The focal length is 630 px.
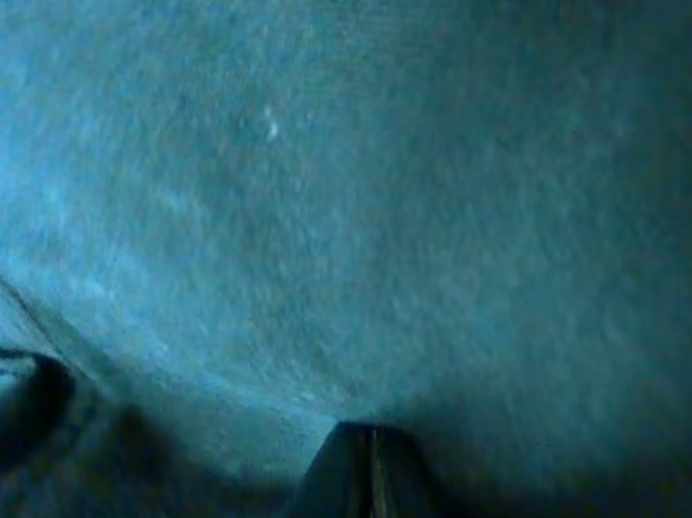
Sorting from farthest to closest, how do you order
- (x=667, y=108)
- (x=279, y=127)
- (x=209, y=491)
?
(x=209, y=491)
(x=279, y=127)
(x=667, y=108)

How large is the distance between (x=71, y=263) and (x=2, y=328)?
3.3 cm

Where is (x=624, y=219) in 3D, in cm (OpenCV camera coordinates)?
(3.6, -0.5, 7.9)

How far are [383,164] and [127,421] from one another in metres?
0.08

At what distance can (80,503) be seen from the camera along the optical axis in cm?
13.3

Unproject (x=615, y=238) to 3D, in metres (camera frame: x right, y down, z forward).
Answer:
(0.035, -0.003, 0.080)

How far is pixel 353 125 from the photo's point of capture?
90 mm

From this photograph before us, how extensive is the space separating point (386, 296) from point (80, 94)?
6.7 centimetres

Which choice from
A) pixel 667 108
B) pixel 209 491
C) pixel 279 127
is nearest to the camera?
pixel 667 108

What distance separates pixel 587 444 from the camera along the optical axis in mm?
88

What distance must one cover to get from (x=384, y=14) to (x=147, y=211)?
55 millimetres

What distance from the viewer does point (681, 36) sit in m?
0.07

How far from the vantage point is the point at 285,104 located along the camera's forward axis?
0.312ft

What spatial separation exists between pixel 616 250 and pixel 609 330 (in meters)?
0.01

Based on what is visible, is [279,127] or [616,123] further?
[279,127]

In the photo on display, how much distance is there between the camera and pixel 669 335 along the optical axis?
81mm

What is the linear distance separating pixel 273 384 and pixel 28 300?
0.06 metres

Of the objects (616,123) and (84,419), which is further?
(84,419)

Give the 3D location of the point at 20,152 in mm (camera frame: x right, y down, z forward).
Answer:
(-63, -21, 124)

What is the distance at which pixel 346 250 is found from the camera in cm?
9.5

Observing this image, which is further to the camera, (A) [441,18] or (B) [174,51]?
(B) [174,51]

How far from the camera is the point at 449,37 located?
81 mm

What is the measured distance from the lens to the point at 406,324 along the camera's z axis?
0.09 m
